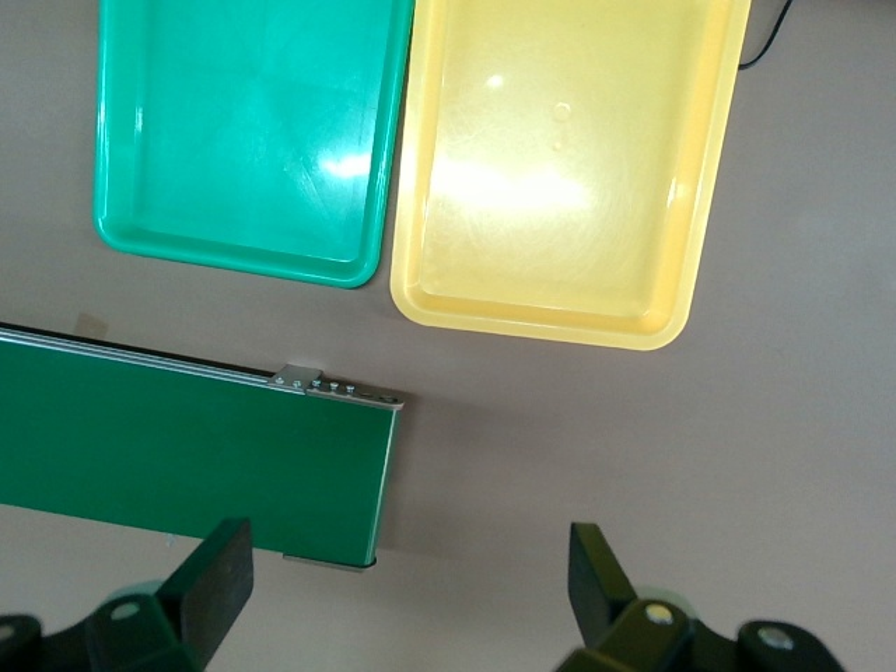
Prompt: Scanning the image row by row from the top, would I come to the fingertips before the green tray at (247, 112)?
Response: No.

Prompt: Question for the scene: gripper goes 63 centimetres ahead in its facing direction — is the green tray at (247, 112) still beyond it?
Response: no

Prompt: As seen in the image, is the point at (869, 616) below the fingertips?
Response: Yes.

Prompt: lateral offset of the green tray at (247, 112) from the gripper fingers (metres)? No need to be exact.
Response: In the left-right direction, the green tray at (247, 112) is displaced from the claw by 0.17 metres to the left.

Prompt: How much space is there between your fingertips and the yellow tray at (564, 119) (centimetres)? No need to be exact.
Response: Distance from the claw tips to the yellow tray at (564, 119) is estimated at 41 centimetres.

